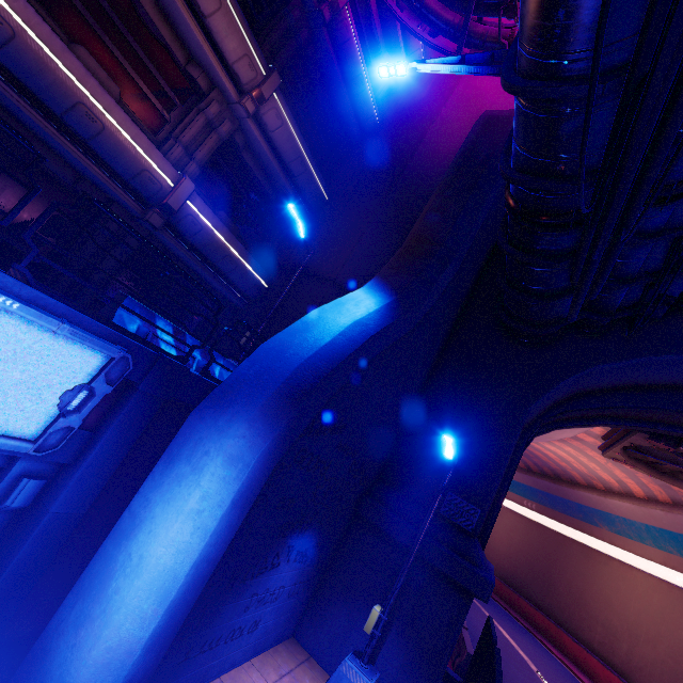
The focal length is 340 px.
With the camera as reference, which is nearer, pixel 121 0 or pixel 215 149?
pixel 121 0

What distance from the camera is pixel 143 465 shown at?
5.91 m

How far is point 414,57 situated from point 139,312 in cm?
1839

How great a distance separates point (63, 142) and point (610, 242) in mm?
10948

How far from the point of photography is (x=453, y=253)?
8586 millimetres

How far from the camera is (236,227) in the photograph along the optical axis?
12539 millimetres

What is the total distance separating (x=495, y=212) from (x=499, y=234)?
411 cm

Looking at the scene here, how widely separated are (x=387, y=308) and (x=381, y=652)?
8.15 meters

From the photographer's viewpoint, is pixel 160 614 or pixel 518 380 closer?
pixel 160 614

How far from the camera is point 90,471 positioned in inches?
193

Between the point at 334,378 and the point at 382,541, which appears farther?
the point at 382,541

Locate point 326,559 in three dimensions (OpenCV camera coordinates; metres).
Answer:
(-0.41, 5.79, 9.06)

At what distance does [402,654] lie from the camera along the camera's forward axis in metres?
7.96

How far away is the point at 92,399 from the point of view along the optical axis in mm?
4355

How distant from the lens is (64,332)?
12.4ft

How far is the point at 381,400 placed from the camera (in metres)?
8.59

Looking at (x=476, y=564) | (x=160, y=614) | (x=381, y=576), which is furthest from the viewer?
(x=381, y=576)

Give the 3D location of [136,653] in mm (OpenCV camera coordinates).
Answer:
(-2474, 3760, 4113)

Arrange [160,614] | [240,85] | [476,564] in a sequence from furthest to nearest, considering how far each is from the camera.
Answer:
[240,85], [476,564], [160,614]

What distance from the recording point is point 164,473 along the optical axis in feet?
15.7

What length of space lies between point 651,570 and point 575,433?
15665mm

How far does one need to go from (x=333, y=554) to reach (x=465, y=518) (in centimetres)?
372

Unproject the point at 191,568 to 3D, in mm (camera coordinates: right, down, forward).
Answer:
(-1926, 2913, 4387)
